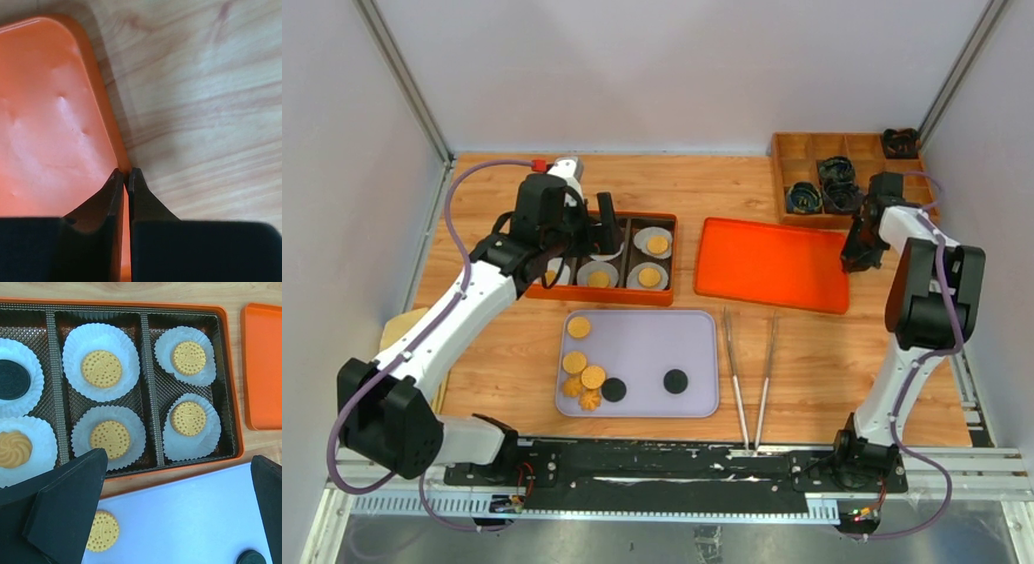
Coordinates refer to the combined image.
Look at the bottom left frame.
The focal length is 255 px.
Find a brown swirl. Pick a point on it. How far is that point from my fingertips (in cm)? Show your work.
Where the fingertips would meet: pixel (177, 457), depth ≈ 14.9 cm
Brown swirl: pixel (11, 449), depth ≈ 28.0 cm
Ahead = object depth - fingertip depth = 28.0 - 14.9 = 13.1 cm
Right of the fingertips ≈ -18.7 cm
Down from the fingertips ≈ 0.8 cm
Straight-line distance = √(ahead² + right² + down²) = √(13.1² + (-18.7)² + 0.8²) = 22.8 cm
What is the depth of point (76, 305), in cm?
28.2
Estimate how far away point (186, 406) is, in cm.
34.5
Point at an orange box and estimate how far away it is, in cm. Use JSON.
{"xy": [235, 436], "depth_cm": 33.2}
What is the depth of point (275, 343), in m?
0.42
